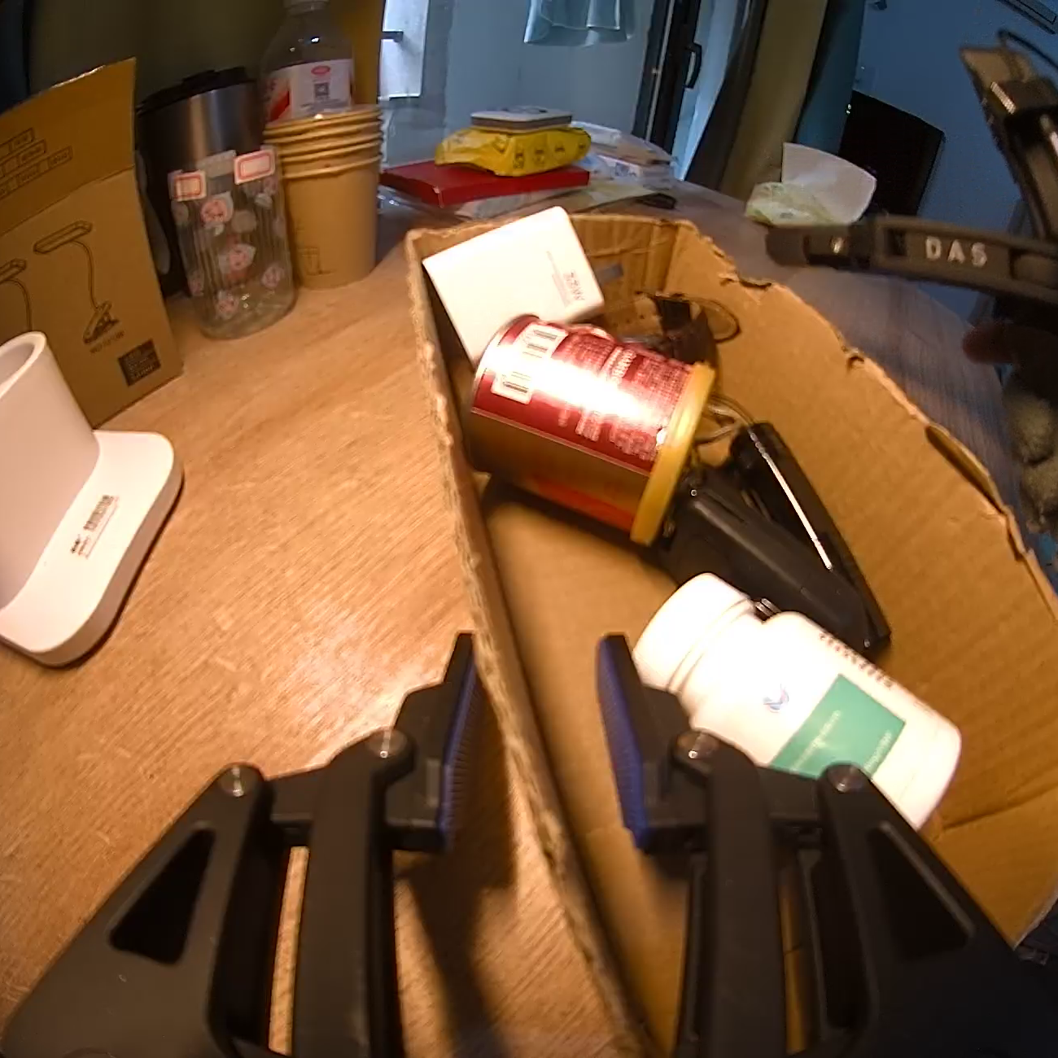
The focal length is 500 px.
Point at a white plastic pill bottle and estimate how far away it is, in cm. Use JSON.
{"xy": [780, 688], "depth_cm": 8.6}
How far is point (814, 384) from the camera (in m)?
0.144
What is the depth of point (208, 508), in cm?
15.4
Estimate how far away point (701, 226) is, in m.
0.410
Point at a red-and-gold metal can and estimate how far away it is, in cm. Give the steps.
Pixel: (581, 417)
Endpoints: (473, 387), (688, 459)
Size in pixels = √((688 − 473)² + (459 − 387)²) = 227 px
True size ≈ 6.0 cm
Distance from the camera = focal length × true size / size in pixels = 500 × 6.0 / 227 = 13.2 cm
